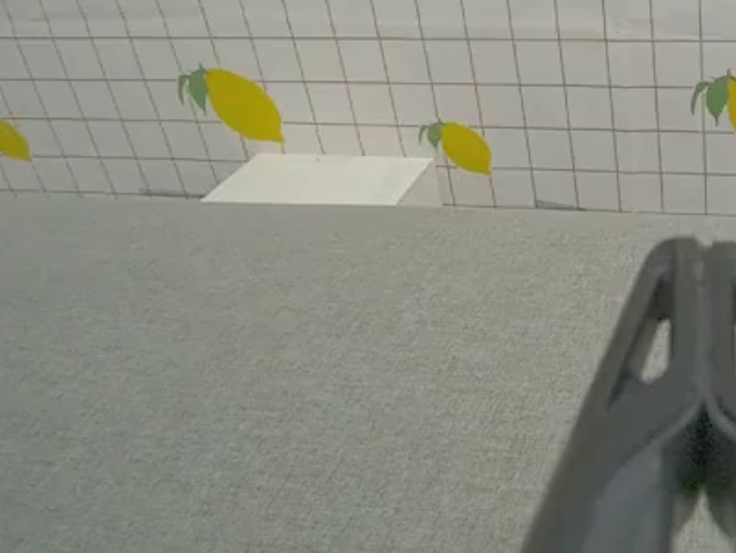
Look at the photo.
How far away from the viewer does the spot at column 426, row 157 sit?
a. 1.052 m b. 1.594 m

a.

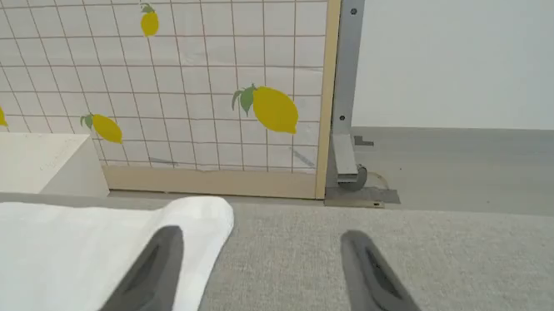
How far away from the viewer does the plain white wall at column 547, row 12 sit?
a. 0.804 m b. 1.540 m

a.

